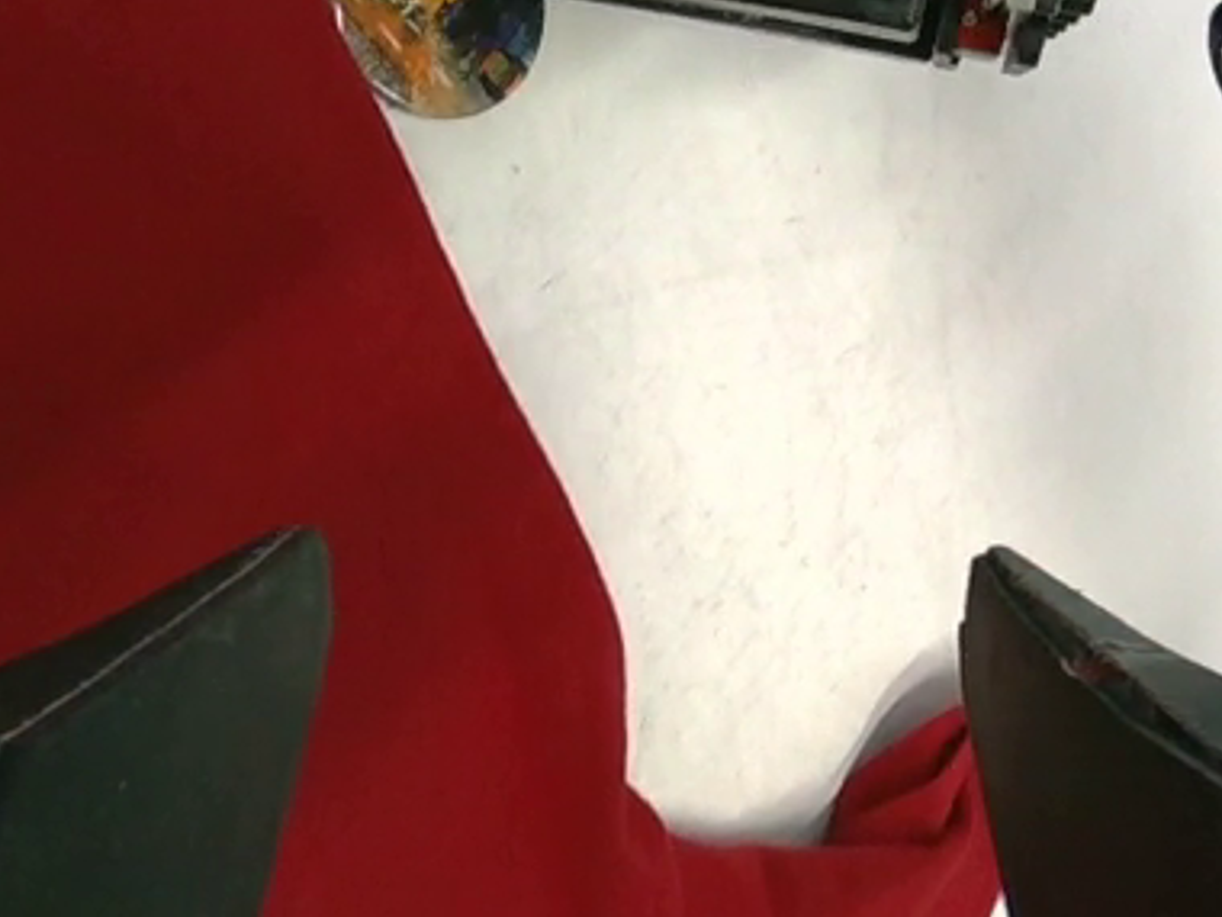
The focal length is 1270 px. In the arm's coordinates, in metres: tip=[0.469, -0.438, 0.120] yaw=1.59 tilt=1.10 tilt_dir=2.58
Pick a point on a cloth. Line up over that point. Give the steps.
Cloth: pixel (62, 297)
Going straight down, the gripper lands at: (255, 502)
Gap right in the picture ≈ -0.031 m
Gap up in the picture ≈ 0.034 m
Picture right, in the arm's axes = (cos(yaw), sin(yaw)) = (cos(1.59), sin(1.59)) = (-0.019, 1.000)
Picture up, in the arm's axes = (-sin(yaw), cos(yaw)) = (-1.000, -0.019)
Move = gap right × picture right + gap up × picture up = -0.031 × (-0.019, 1.000) + 0.034 × (-1.000, -0.019) = (-0.033, -0.032) m
Goal = tip + move = (0.469, -0.438) + (-0.033, -0.032) = (0.436, -0.470) m
Distance to move = √((-0.033)² + (-0.032)²) = 0.046 m
Lined up before the move (within 0.02 m)? 0.046 ≥ 0.02, so no
